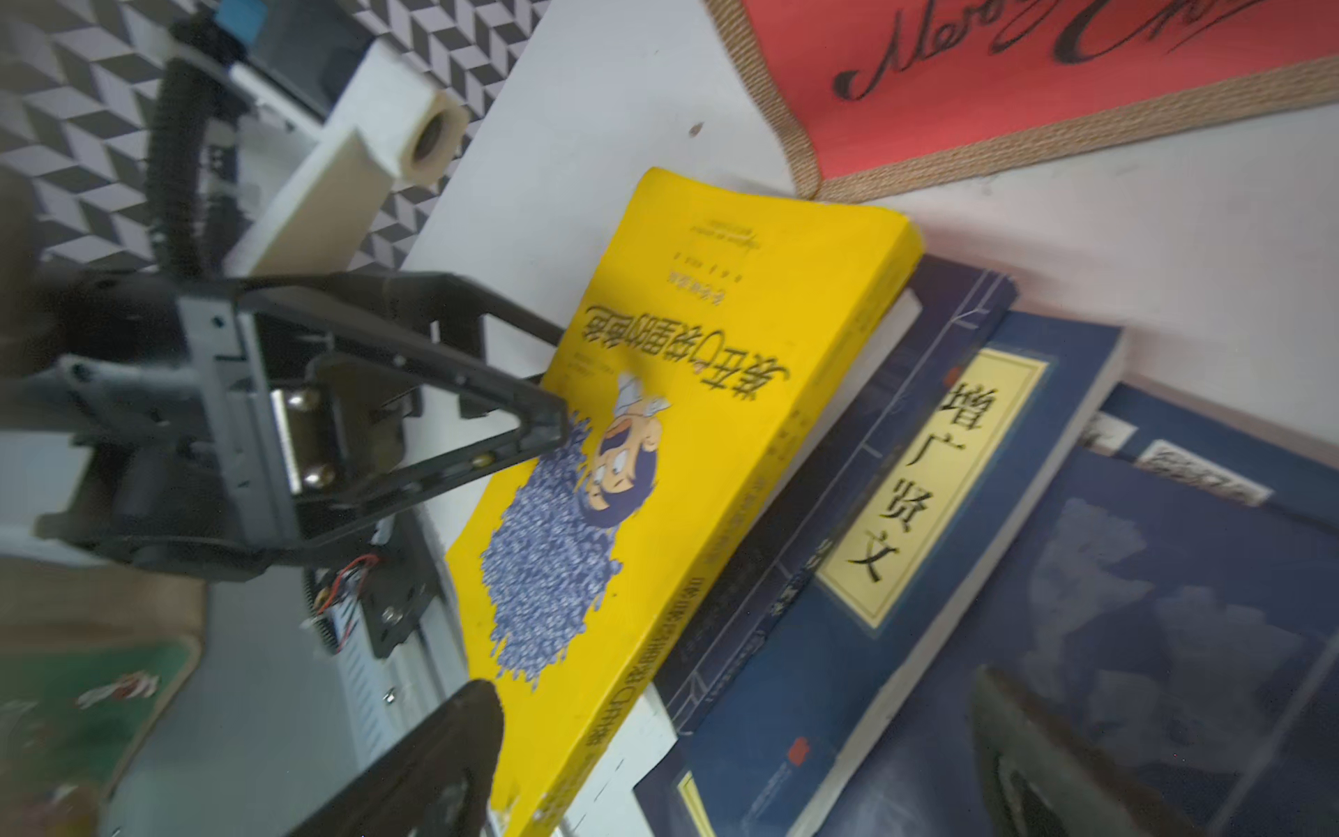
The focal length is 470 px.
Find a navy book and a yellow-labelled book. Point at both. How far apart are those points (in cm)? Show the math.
Navy book: pixel (964, 294), depth ≈ 15.5 cm
Yellow-labelled book: pixel (741, 291), depth ≈ 16.6 cm
Difference in the image plane ≈ 7.2 cm
Depth difference = 16.6 - 15.5 = 1.1 cm
Straight-line distance = sqrt(difference in the image plane^2 + depth difference^2) = sqrt(7.2^2 + 1.1^2) = 7.3 cm
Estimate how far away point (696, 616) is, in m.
0.182
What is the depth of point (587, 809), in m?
0.214
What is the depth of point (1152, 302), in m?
0.157
